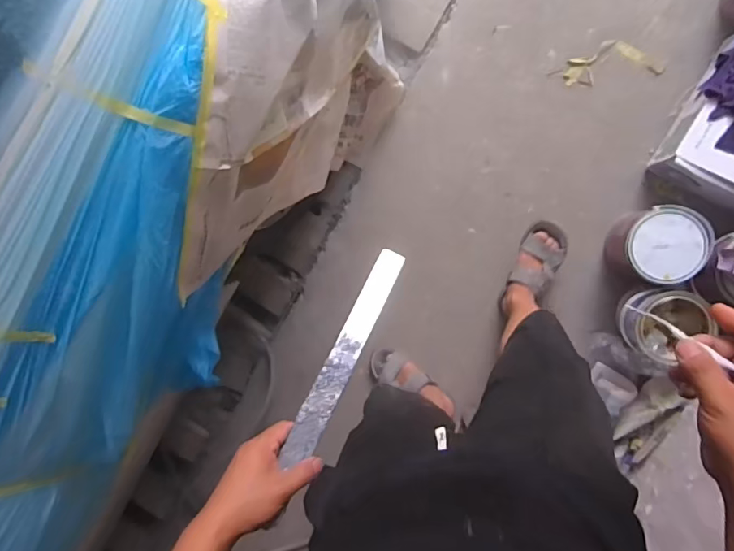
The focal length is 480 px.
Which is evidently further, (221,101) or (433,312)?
(433,312)

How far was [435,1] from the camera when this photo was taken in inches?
48.03

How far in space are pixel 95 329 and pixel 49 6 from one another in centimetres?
40.5

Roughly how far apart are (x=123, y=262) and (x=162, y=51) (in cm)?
27.8

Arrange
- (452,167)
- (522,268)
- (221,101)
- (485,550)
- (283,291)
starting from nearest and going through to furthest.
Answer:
(485,550) → (221,101) → (522,268) → (452,167) → (283,291)

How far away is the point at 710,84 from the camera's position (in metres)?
0.99

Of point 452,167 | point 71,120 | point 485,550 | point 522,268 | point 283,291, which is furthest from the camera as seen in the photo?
point 283,291

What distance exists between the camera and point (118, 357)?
0.73 metres

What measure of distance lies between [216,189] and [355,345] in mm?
330

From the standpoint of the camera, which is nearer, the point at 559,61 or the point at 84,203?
the point at 84,203

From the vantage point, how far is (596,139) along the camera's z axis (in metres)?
1.18

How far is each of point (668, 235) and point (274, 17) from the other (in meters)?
0.90

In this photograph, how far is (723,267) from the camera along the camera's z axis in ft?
3.27

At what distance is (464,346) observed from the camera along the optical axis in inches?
49.49

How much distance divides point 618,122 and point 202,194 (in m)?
1.02

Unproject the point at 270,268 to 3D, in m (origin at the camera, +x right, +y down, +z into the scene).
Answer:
(-0.286, -0.022, 1.428)

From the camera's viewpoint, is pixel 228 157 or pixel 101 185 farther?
pixel 228 157

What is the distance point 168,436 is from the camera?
1.47 metres

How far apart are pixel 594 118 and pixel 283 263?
924 millimetres

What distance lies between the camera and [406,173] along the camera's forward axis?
127.9 centimetres

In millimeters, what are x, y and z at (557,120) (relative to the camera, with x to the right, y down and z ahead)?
(481, -391, 1191)

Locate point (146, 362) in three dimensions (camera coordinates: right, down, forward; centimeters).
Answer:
(-37.1, 14.6, 81.4)

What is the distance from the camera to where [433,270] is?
1257 millimetres
